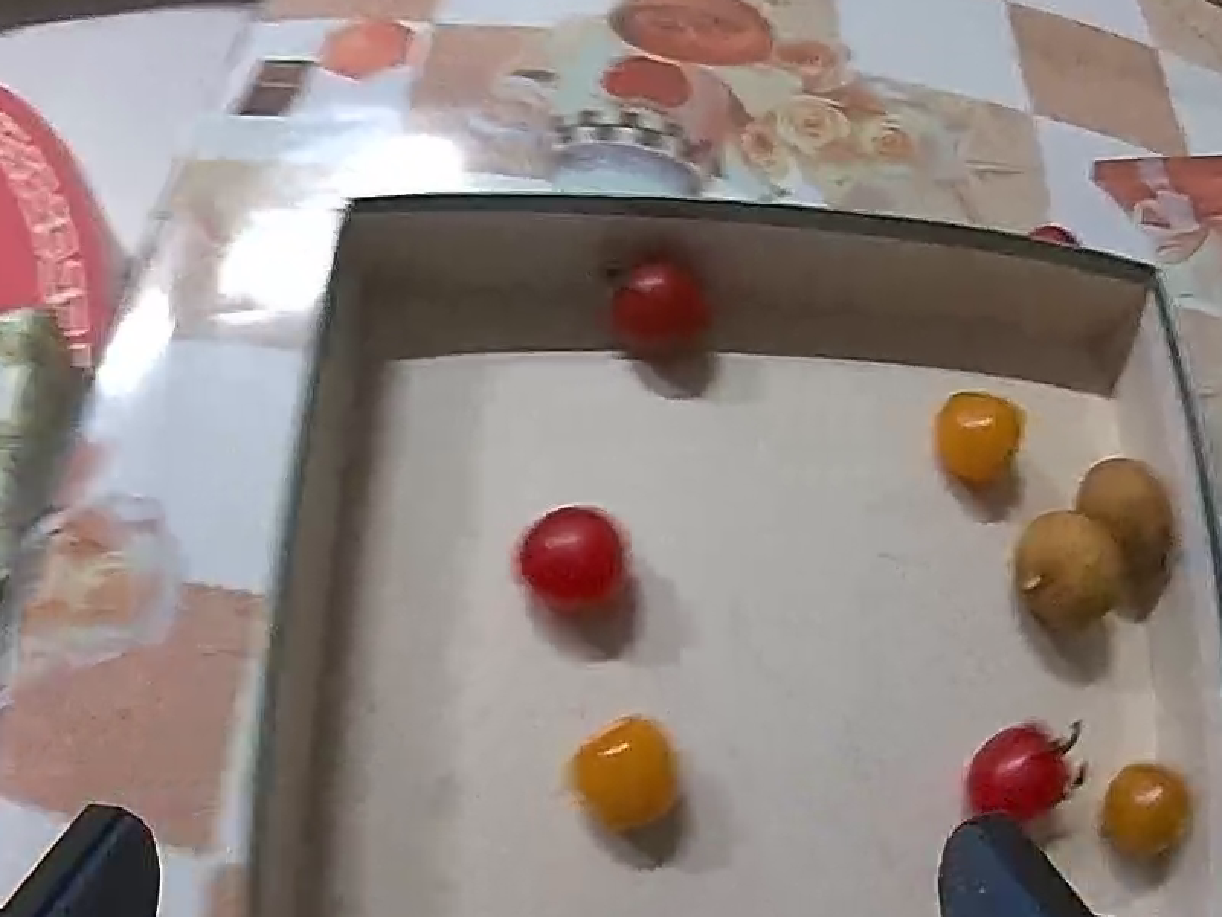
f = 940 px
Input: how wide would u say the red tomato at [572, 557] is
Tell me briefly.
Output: Maybe 2.3 cm.
